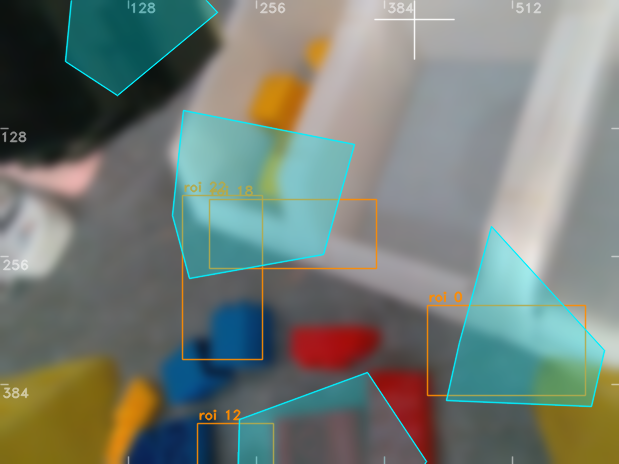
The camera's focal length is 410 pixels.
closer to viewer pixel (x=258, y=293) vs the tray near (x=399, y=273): the tray near (x=399, y=273)
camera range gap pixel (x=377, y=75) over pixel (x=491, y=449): 0.045 m
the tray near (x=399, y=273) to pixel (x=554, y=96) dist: 0.110 m
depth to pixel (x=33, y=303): 0.509 m
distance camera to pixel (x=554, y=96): 0.164 m
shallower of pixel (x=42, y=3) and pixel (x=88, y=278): pixel (x=42, y=3)
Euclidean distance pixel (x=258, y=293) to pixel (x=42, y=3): 0.231 m
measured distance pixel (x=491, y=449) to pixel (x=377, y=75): 0.223 m
